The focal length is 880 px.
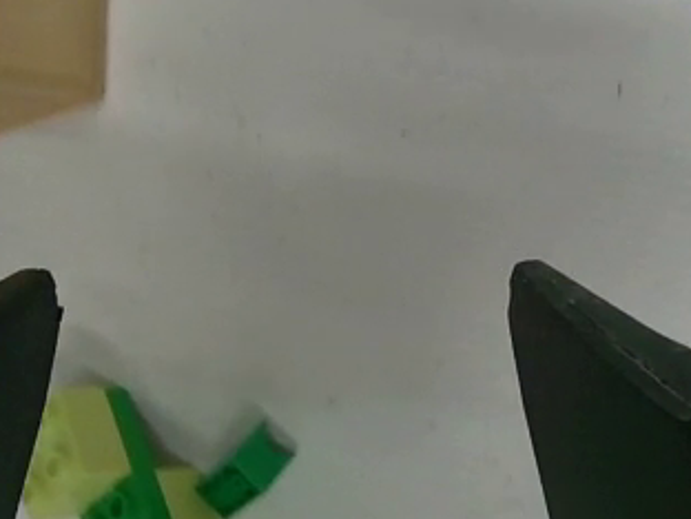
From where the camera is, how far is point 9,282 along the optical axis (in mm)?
133

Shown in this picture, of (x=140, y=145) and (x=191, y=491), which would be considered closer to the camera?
(x=140, y=145)

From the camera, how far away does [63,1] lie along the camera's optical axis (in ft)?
0.883

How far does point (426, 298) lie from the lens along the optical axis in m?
0.265

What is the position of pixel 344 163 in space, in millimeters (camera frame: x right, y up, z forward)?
(-1, 29, 260)

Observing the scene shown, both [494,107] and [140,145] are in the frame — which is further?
[140,145]

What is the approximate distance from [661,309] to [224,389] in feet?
0.459

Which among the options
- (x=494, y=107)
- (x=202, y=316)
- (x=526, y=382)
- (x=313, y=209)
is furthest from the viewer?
(x=202, y=316)

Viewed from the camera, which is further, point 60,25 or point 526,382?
point 60,25

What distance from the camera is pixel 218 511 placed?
30.1cm

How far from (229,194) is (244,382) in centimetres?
6.4

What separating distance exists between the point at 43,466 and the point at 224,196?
0.104 metres

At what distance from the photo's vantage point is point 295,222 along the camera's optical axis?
0.887 ft

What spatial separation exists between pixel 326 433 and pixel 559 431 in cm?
17.3

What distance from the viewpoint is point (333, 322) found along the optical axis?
0.277 meters

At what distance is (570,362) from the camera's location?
117 mm

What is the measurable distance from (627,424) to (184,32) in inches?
7.99

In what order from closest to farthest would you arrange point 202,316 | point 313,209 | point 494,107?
point 494,107, point 313,209, point 202,316

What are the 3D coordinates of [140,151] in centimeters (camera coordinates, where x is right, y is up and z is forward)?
(-6.6, 3.5, 27.9)

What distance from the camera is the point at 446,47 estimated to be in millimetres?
240

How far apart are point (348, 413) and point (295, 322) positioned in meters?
0.034

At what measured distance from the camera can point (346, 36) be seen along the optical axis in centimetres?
24.8

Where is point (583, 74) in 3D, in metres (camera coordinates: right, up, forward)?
(0.063, 0.049, 0.232)
